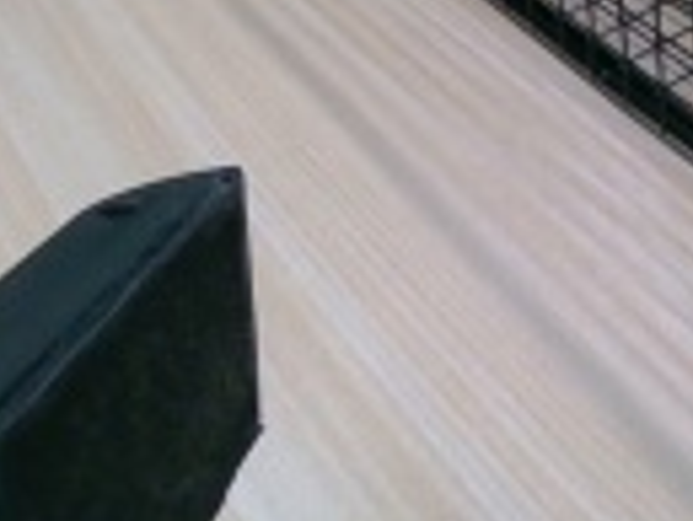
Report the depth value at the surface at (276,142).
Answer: In this image, the depth of the surface at (276,142) is roughly 28.3cm.
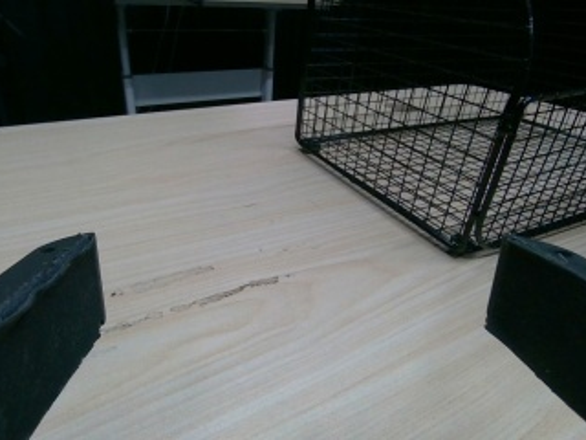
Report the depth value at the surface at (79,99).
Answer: In this image, the depth of the surface at (79,99) is roughly 194.8cm.
